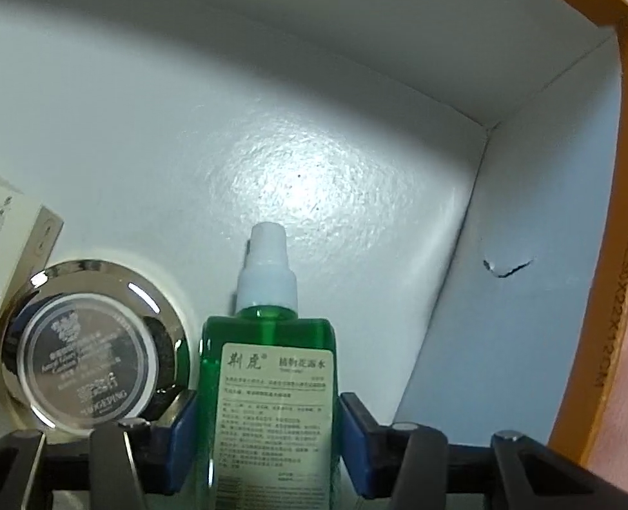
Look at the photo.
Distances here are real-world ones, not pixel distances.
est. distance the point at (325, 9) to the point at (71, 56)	11.7 centimeters
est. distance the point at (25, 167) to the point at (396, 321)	17.2 centimeters
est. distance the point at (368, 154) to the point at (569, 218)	10.0 centimeters
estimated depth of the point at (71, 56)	19.1 centimeters
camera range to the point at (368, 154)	20.8 centimeters
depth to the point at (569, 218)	12.7 centimeters
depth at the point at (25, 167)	17.9 centimeters
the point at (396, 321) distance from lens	19.8 centimeters
